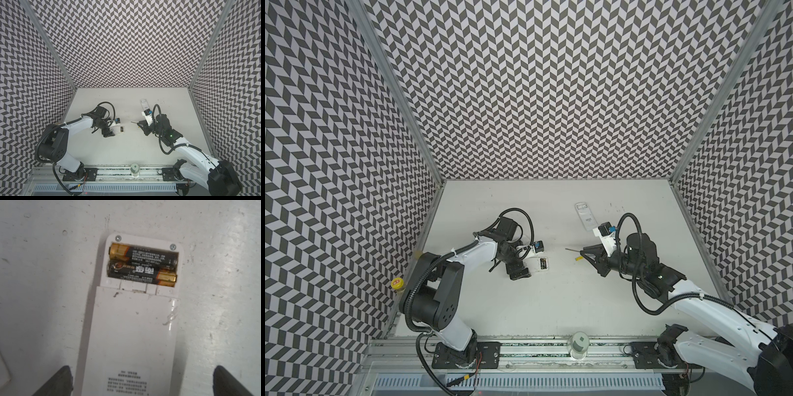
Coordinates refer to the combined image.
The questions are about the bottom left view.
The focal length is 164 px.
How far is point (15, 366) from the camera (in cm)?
11.9
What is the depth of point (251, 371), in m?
0.12
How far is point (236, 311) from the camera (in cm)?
12.0
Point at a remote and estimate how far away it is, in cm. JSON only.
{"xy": [131, 335], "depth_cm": 10.7}
